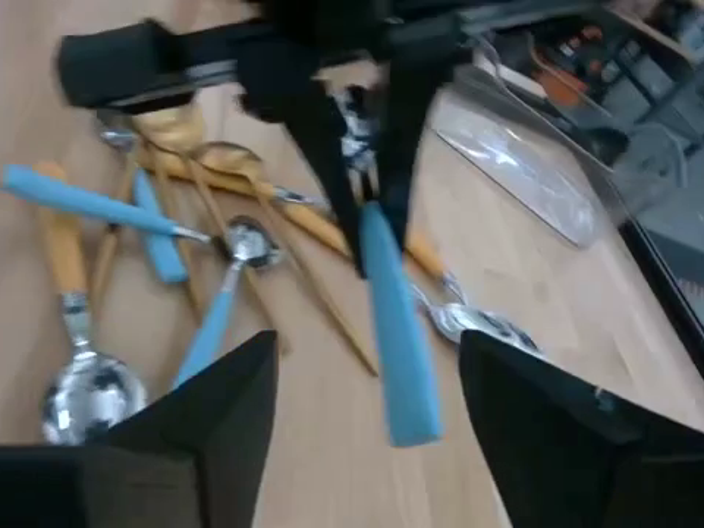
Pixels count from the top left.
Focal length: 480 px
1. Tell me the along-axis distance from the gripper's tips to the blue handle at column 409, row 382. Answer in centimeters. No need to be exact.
About 2 cm along the axis.
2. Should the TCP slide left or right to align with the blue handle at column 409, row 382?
Right, I think.
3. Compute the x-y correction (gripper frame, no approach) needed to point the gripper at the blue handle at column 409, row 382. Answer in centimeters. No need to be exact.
It's 1 cm right and 2 cm down.
